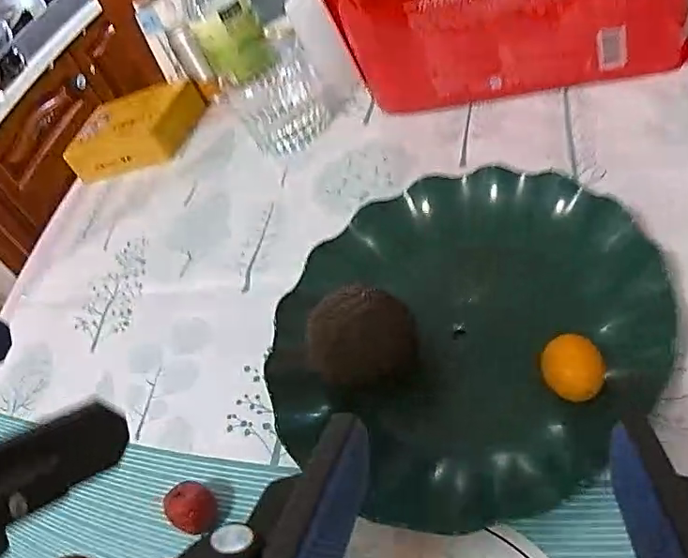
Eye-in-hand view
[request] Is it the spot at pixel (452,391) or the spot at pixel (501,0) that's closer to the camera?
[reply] the spot at pixel (452,391)
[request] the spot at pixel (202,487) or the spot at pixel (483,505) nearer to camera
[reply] the spot at pixel (483,505)
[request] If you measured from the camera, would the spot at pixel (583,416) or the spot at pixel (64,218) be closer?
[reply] the spot at pixel (583,416)
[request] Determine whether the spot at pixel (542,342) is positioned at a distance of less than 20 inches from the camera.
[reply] yes
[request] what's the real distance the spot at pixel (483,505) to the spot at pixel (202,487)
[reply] about 6.9 inches
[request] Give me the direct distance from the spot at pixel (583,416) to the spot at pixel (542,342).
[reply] about 2.1 inches
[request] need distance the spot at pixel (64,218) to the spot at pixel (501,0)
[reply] about 22.7 inches
